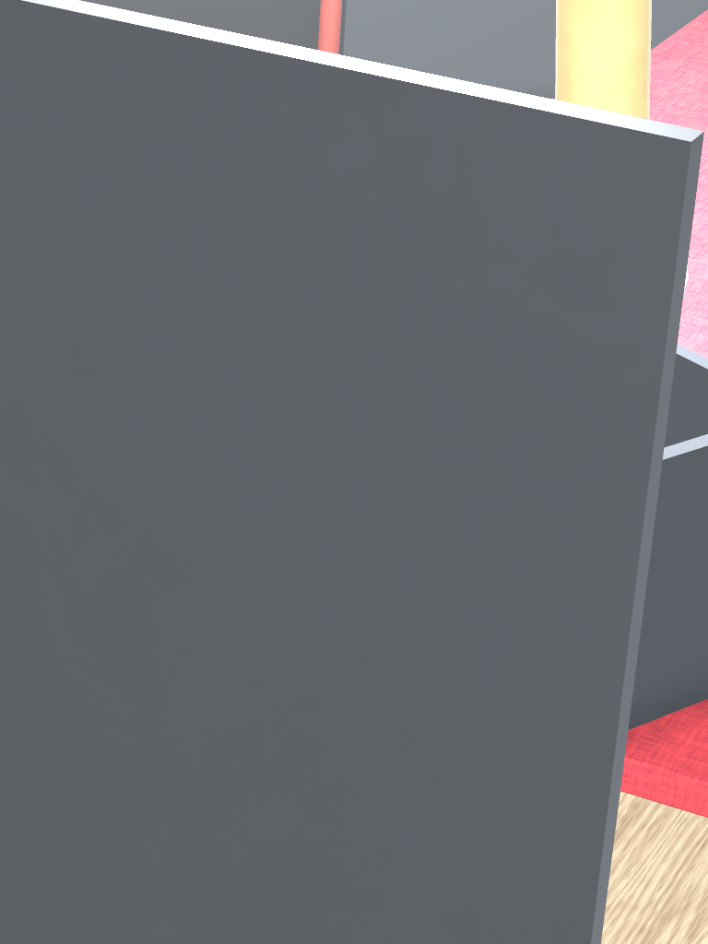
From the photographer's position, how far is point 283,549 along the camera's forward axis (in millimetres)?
1591

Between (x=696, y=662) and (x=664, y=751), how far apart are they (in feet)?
0.264

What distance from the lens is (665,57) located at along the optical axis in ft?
11.555

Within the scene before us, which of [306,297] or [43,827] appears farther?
[43,827]

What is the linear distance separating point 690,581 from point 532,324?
579 millimetres

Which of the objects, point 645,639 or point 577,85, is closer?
point 645,639

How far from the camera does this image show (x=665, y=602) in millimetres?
1992

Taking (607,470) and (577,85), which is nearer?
(607,470)

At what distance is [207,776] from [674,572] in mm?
456

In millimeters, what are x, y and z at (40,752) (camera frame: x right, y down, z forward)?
(-197, 176, 1732)

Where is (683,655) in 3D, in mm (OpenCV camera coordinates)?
(242, 135, 2031)

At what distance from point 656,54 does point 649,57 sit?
3.681 ft

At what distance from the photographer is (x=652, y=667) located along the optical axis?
2.013 meters

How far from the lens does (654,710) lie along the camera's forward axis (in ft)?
6.673

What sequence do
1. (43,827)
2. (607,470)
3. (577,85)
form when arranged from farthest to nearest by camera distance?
1. (577,85)
2. (43,827)
3. (607,470)

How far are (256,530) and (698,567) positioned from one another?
51.0 cm

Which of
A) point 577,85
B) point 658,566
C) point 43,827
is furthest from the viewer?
point 577,85

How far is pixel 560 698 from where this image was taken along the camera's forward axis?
1.546m

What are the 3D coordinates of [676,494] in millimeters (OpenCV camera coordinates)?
(227, 16, 1952)

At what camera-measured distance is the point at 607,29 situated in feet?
7.837

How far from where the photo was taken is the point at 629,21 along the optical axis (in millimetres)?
2391

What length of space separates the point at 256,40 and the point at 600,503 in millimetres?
311

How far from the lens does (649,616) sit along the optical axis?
78.21 inches
